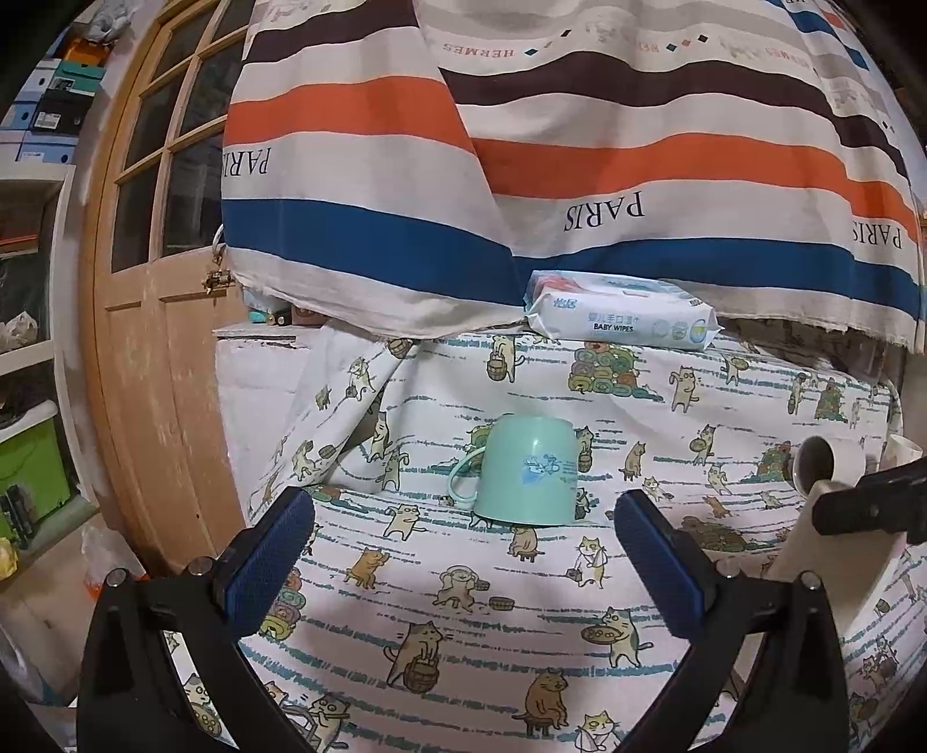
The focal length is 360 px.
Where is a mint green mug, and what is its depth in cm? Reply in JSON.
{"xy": [526, 482], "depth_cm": 27.0}
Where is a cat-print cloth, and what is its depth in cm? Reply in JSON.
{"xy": [435, 626], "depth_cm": 18.1}
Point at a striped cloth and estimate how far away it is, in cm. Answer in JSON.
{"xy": [413, 158], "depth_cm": 26.6}
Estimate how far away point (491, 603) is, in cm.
20.2
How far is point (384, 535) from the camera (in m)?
0.27
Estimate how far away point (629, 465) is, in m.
0.35
